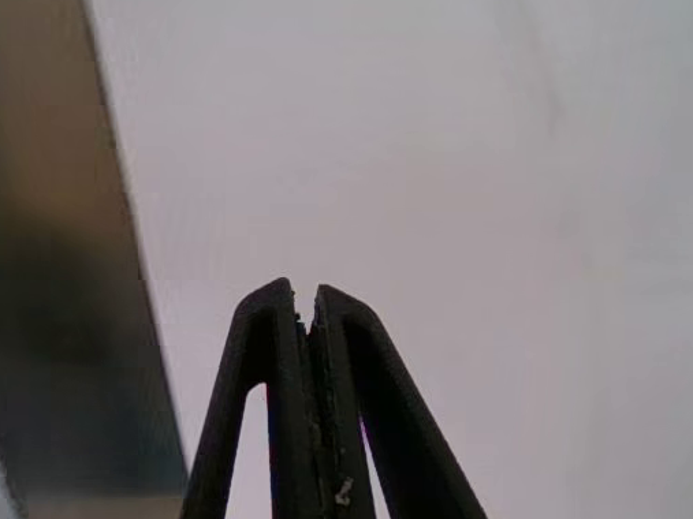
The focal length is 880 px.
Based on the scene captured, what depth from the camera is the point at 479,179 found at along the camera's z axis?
1.184 ft

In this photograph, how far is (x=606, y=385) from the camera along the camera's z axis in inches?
14.97

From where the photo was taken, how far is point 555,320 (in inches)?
14.83

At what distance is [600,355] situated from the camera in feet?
1.235
